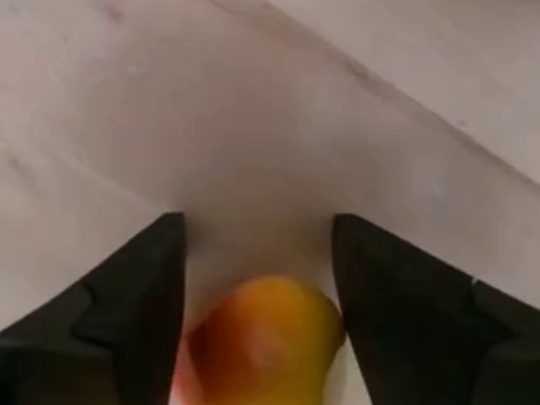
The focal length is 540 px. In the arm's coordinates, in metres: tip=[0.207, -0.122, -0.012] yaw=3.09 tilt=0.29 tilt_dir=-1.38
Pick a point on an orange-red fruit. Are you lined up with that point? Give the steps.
Orange-red fruit: pixel (259, 377)
Spot straight below the gripper: (262, 242)
Error right in the picture ≈ -0.001 m
Error up in the picture ≈ -0.019 m
Picture right, in the arm's axes = (cos(yaw), sin(yaw)) = (cos(3.09), sin(3.09)) = (-0.999, 0.052)
Picture up, in the arm's axes = (-sin(yaw), cos(yaw)) = (-0.052, -0.999)
Move = error right × picture right + error up × picture up = -0.001 × (-0.999, 0.052) + (-0.019) × (-0.052, -0.999) = (0.002, 0.019) m
New position = tip + move = (0.207, -0.122) + (0.002, 0.019) = (0.209, -0.103) m
Length of the move = √(0.002² + 0.019²) = 0.019 m
Lined up (within 0.02 m)? 0.019 < 0.02, so yes
